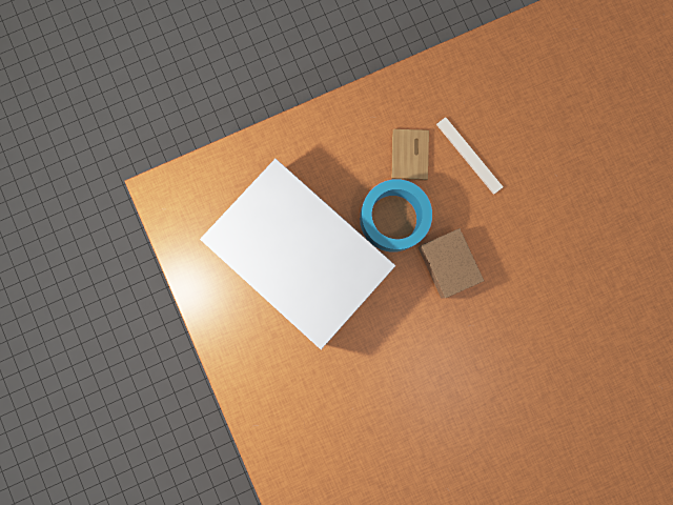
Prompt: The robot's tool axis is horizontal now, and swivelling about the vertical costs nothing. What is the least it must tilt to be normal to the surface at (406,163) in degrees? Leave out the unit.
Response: 90

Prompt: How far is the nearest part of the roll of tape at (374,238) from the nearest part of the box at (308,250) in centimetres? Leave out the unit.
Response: 1

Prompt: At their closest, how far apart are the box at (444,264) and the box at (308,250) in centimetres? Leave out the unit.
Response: 5

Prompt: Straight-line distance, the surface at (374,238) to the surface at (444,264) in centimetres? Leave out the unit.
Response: 11

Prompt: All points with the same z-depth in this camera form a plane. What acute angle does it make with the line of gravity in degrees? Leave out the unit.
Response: 85

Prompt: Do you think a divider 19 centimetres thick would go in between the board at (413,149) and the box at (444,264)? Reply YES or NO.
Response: NO

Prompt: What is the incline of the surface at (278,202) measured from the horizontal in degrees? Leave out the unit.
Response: 0

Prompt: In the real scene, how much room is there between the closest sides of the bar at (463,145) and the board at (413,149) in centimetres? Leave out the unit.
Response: 2

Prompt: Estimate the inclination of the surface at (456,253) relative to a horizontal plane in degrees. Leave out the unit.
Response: 0

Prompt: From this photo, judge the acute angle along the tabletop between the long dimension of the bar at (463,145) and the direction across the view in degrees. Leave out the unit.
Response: 52

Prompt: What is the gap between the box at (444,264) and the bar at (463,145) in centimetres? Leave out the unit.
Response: 9

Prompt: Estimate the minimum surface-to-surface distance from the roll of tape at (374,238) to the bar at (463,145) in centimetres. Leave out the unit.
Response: 10

